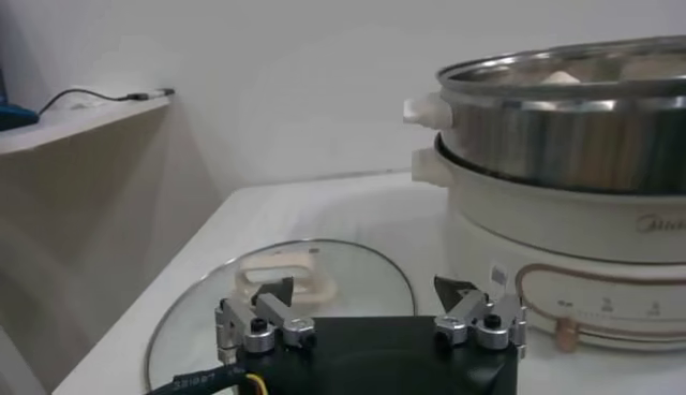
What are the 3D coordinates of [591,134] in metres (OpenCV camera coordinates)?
(0.156, -0.042, 0.222)

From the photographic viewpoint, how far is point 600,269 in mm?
258

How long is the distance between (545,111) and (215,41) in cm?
60.4

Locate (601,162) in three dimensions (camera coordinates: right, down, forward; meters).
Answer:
(0.165, -0.025, 0.226)

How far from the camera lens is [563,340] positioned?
0.28 meters

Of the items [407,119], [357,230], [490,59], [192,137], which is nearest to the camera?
[407,119]

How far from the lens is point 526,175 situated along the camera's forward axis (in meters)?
0.26

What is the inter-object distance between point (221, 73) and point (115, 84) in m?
0.22

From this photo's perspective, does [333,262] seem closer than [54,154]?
Yes

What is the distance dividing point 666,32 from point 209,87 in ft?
2.65

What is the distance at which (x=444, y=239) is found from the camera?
1.560 ft

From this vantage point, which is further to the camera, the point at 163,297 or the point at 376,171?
the point at 376,171

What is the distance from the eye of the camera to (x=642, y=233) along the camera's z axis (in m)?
0.24

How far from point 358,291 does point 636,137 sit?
0.28 metres

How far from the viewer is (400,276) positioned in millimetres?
411

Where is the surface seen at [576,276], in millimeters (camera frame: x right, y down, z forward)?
(176, 58, 268)

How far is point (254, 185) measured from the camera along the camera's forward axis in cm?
76.0

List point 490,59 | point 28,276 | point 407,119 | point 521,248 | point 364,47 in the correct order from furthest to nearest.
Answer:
point 28,276
point 364,47
point 490,59
point 407,119
point 521,248

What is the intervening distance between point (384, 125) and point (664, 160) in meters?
0.51

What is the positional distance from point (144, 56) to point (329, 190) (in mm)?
436

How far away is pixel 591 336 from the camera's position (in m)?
0.28

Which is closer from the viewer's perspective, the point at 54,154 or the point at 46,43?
the point at 46,43

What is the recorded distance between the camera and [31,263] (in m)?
0.88
